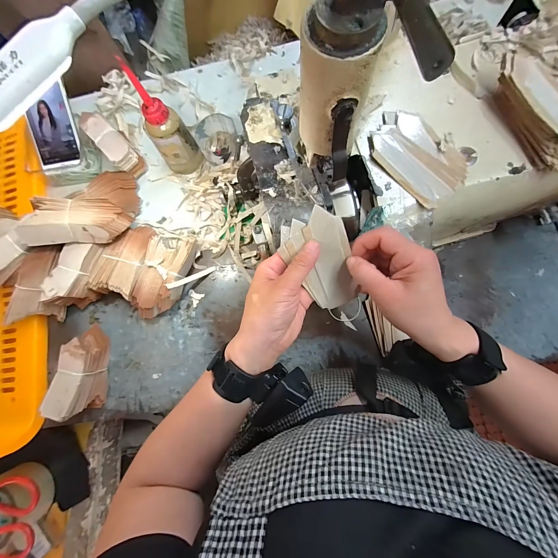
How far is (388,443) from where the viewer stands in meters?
0.18

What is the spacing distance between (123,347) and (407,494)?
1.415ft

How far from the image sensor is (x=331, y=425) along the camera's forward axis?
206mm

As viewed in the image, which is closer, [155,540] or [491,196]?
[155,540]

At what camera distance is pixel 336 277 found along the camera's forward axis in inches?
10.86

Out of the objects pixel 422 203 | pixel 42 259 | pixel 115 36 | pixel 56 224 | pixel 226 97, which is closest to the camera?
pixel 422 203

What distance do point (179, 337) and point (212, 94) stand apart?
45.0 centimetres

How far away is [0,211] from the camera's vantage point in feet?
1.38

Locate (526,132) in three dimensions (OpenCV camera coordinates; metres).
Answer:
(0.272, -0.161, 0.285)

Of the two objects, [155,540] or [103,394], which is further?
[103,394]

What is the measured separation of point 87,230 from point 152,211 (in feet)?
0.38

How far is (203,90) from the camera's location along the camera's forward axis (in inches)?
19.30

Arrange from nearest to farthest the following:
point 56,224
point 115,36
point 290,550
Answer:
1. point 290,550
2. point 56,224
3. point 115,36

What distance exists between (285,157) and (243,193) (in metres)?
0.13

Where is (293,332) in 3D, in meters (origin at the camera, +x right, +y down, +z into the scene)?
(0.014, 0.053, 0.257)

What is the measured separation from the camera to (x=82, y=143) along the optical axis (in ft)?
1.46

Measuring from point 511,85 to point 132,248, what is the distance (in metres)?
0.53

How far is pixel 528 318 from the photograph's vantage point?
1.292ft

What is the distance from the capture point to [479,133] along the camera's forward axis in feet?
0.98

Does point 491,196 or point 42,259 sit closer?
point 491,196

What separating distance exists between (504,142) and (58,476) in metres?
0.85

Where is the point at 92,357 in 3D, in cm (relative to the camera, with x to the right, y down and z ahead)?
(-27.7, 11.7, 38.5)

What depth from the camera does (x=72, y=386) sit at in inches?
14.33
